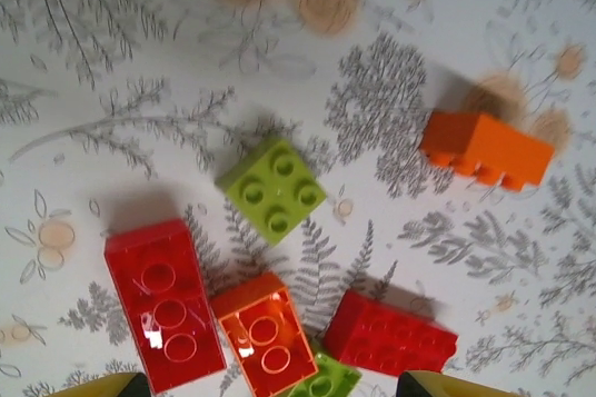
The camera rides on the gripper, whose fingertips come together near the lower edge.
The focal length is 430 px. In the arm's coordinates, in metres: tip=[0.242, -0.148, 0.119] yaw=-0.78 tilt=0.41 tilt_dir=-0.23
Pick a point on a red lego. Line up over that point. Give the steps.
Red lego: pixel (154, 266)
Where the gripper would land: (199, 275)
Error right in the image ≈ -0.017 m
Error up in the image ≈ 0.006 m
Image right, in the arm's axes = (cos(yaw), sin(yaw)) = (cos(-0.78), sin(-0.78)) = (0.711, -0.703)
Image up, in the arm's axes = (-sin(yaw), cos(yaw)) = (0.703, 0.711)
Move = error right × image right + error up × image up = -0.017 × (0.711, -0.703) + 0.006 × (0.703, 0.711) = (-0.008, 0.016) m
New position = tip + move = (0.242, -0.148) + (-0.008, 0.016) = (0.234, -0.132) m
Distance to move = √((-0.008)² + 0.016²) = 0.018 m
Lined up before moving (within 0.02 m)? 0.018 < 0.02, so yes
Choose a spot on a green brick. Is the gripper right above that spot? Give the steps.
Green brick: pixel (272, 187)
Where the gripper would land: (199, 275)
Error right in the image ≈ 0.031 m
Error up in the image ≈ 0.032 m
Image right, in the arm's axes = (cos(yaw), sin(yaw)) = (cos(-0.78), sin(-0.78)) = (0.711, -0.703)
Image up, in the arm's axes = (-sin(yaw), cos(yaw)) = (0.703, 0.711)
Move = error right × image right + error up × image up = 0.031 × (0.711, -0.703) + 0.032 × (0.703, 0.711) = (0.045, 0.001) m
New position = tip + move = (0.242, -0.148) + (0.045, 0.001) = (0.287, -0.147) m
Distance to move = √(0.045² + 0.001²) = 0.045 m
Lined up (within 0.02 m)? 0.045 ≥ 0.02, so no
